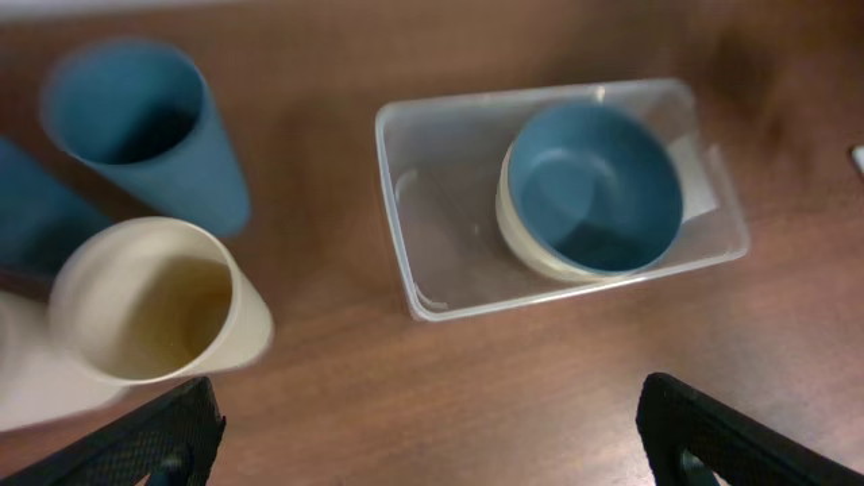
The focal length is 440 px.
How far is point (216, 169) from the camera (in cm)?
30.7
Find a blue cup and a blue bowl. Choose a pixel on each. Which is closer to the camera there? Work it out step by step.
Blue cup: pixel (130, 115), depth ~ 30.4 cm
Blue bowl: pixel (591, 180), depth ~ 46.4 cm
Depths: 30.4 < 46.4
Closer: blue cup
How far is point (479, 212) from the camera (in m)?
0.468
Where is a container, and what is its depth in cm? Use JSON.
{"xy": [446, 135], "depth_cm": 42.1}
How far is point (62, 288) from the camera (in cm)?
23.1
